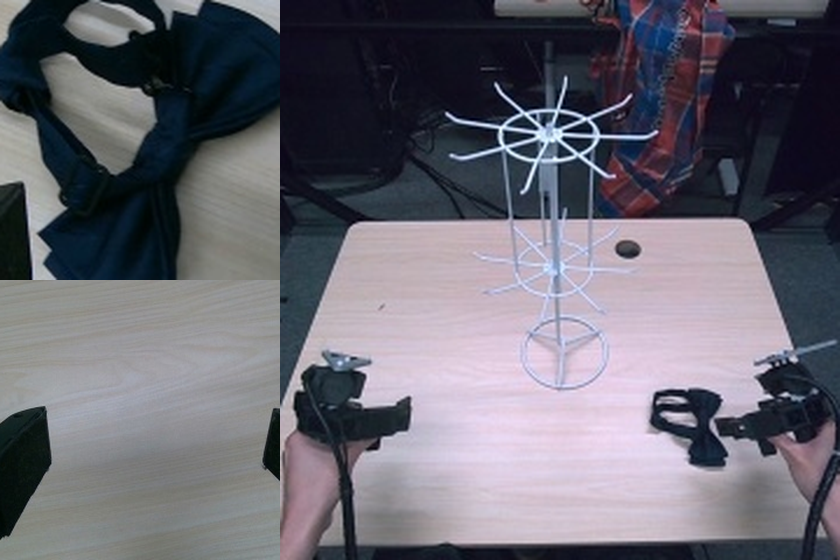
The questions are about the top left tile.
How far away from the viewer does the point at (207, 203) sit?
about 17 cm
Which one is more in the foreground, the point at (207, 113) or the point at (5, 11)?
the point at (207, 113)
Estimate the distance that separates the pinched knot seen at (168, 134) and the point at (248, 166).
about 3 cm
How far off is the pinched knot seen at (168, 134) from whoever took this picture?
about 16 cm
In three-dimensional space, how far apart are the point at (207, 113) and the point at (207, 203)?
about 3 cm
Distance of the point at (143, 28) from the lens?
about 19 cm
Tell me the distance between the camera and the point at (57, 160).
about 17 cm
